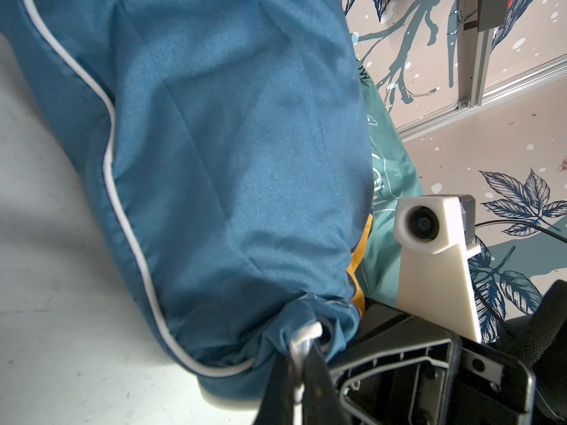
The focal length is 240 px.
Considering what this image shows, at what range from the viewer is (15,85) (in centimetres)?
13.2

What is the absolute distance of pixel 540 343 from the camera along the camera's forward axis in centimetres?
13.5

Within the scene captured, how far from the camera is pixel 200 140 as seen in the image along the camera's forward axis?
10.6 centimetres

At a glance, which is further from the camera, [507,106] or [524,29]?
[507,106]

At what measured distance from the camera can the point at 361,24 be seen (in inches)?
21.08

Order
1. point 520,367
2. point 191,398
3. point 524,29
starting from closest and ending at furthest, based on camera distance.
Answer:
point 520,367
point 191,398
point 524,29

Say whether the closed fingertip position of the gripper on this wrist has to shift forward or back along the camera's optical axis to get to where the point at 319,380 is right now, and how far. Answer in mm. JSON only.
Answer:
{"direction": "back", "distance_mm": 26}

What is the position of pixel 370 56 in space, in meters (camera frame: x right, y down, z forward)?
(0.228, -0.384, 0.606)

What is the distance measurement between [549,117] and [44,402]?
3.441 ft

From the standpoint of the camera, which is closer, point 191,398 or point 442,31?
point 191,398

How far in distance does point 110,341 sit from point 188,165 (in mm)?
108

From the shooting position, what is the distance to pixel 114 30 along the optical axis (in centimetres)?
11.0

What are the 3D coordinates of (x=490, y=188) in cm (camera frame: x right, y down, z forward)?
(60.9, -6.6, 66.3)

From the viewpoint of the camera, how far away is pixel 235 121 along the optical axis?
0.355 feet

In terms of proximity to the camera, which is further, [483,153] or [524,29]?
[483,153]

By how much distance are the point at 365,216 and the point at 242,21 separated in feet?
0.423

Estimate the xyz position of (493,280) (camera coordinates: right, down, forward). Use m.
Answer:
(0.568, 0.172, 0.614)

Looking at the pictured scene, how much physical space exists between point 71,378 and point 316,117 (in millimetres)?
175

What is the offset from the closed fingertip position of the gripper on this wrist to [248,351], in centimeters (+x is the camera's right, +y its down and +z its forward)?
(-1.9, 0.4, 0.3)

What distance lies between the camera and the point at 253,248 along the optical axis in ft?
0.340

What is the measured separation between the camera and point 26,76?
4.61 inches

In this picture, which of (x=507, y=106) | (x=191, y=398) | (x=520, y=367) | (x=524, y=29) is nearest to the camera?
(x=520, y=367)

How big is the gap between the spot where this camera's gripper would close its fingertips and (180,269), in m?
0.055

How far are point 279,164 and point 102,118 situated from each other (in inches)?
3.23

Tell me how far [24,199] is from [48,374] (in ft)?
0.259

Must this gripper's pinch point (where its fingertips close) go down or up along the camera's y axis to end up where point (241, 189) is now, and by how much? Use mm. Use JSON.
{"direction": "up", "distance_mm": 58}

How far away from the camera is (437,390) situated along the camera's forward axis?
0.108 meters
